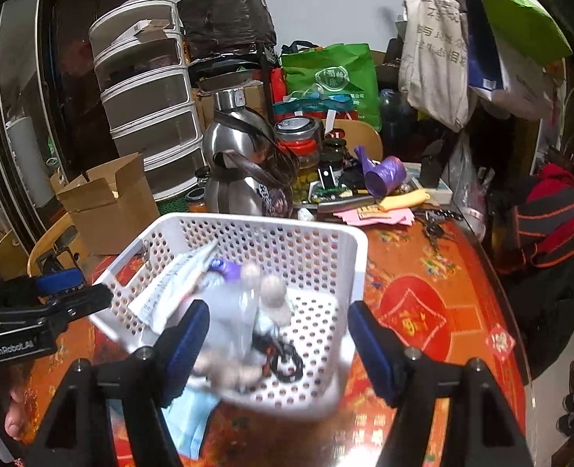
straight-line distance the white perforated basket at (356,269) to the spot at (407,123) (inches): 39.2
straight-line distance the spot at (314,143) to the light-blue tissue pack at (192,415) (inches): 20.7
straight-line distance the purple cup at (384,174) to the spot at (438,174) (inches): 6.7
